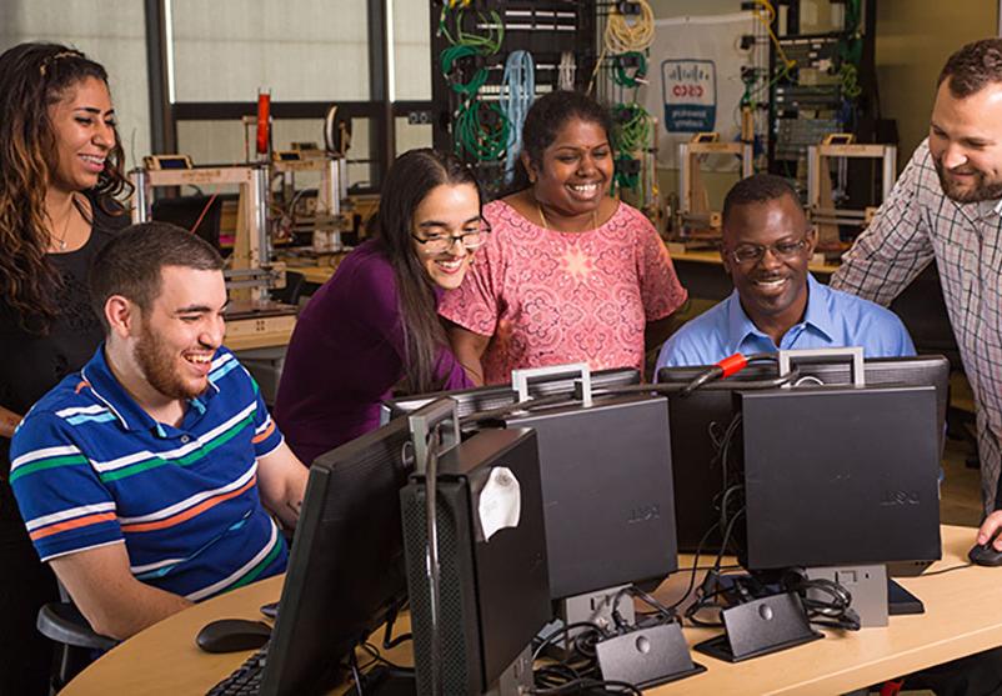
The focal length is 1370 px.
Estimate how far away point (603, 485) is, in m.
1.82
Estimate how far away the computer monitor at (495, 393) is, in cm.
183.2
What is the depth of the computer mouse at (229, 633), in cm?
192.4
